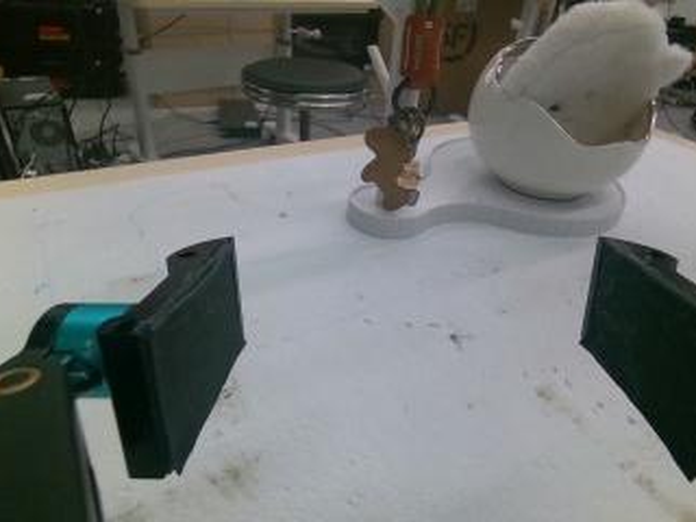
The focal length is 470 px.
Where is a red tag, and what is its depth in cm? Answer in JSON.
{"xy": [425, 27], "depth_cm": 26.3}
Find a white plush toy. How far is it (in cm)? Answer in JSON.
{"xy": [601, 61], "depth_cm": 29.8}
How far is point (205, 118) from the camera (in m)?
2.35
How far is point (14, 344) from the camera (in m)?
0.21
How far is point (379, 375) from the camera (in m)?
0.22
